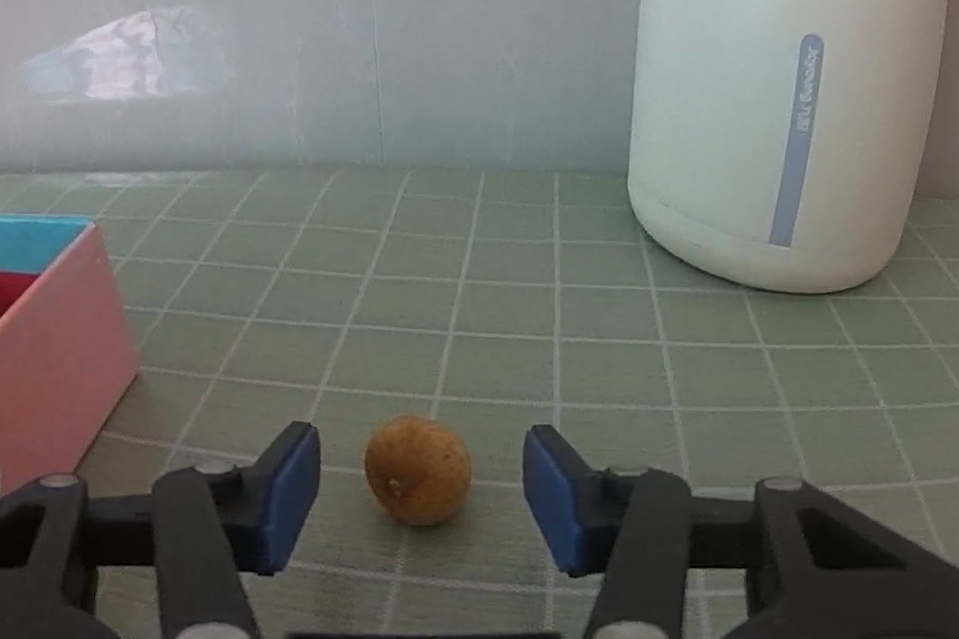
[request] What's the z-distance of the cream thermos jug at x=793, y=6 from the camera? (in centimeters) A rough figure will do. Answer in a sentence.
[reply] The cream thermos jug at x=793, y=6 is at a depth of 20 cm.
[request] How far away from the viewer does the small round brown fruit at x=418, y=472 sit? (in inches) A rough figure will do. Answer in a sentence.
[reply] The small round brown fruit at x=418, y=472 is at a depth of 6 in.
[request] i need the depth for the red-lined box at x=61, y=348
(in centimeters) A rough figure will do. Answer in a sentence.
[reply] Relative to the camera, the red-lined box at x=61, y=348 sits at a depth of 18 cm.
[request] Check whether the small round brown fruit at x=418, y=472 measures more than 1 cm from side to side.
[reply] Yes
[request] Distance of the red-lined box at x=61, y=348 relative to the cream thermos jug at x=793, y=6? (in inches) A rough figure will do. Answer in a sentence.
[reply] The segment joining the cream thermos jug at x=793, y=6 and the red-lined box at x=61, y=348 has a length of 10 in.
